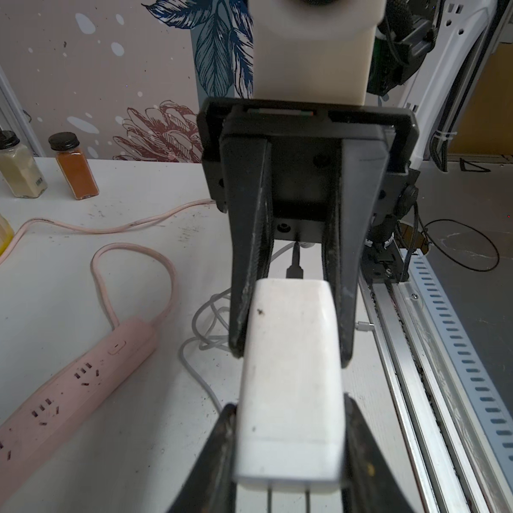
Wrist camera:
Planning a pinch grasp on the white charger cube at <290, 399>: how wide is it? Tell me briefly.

The breadth of the white charger cube at <290, 399> is about 2.8 cm.

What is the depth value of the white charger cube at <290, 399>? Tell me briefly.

In this image, the depth of the white charger cube at <290, 399> is roughly 7.7 cm.

